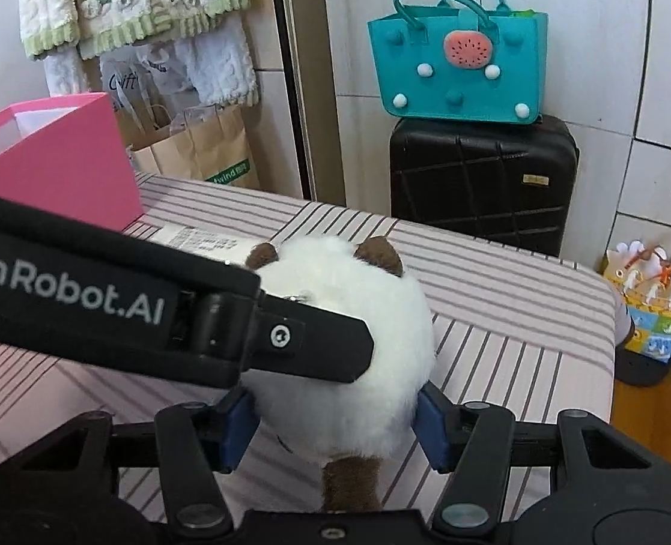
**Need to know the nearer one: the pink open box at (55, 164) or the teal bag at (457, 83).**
The closer one is the pink open box.

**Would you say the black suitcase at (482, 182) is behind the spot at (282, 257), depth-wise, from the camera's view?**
Yes

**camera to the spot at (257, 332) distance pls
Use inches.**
It's 3.7 in away.

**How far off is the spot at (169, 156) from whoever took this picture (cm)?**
Somewhere near 106.5 cm.

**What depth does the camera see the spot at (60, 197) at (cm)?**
27.4 cm from the camera.

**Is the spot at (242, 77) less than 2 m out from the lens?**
Yes

